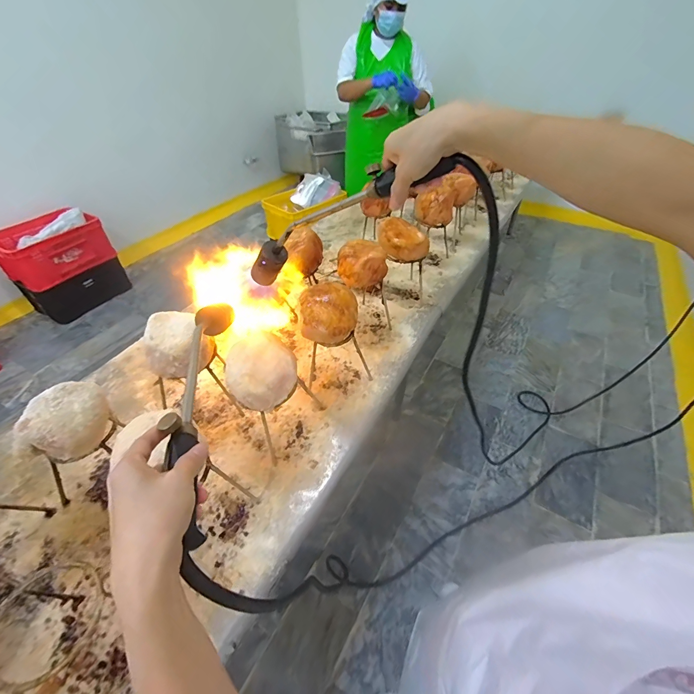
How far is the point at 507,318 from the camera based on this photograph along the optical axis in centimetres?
233.0

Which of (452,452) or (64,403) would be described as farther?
(452,452)

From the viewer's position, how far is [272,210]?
236.6cm

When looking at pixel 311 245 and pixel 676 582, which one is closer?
pixel 676 582

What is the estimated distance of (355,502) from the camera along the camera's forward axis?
1372 millimetres

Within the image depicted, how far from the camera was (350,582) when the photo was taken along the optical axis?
116.7cm

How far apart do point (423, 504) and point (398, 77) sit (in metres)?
2.23

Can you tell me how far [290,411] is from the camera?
2.467 ft

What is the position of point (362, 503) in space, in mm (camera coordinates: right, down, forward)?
(64, 634, 1374)

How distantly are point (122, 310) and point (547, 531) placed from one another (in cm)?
277.2

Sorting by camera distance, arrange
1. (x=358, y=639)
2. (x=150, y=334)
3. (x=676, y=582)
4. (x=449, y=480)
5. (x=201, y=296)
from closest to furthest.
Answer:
1. (x=676, y=582)
2. (x=150, y=334)
3. (x=201, y=296)
4. (x=358, y=639)
5. (x=449, y=480)

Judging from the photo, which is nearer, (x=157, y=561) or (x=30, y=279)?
(x=157, y=561)

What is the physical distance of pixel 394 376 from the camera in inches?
32.80

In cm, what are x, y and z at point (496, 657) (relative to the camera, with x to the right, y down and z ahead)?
(11.0, 23.0, 25.1)

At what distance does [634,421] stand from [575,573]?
1932mm

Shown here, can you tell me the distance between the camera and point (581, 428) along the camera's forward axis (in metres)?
1.71

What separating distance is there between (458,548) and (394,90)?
7.513 feet

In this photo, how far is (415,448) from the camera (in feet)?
4.98

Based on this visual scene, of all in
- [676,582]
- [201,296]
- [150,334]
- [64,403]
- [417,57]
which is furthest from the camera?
[417,57]

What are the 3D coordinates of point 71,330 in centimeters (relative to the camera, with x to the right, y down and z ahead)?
(-181.3, -11.1, 222.5)

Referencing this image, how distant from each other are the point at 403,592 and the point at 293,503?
81.5cm

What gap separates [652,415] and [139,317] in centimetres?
317.6

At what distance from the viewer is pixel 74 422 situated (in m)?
0.50
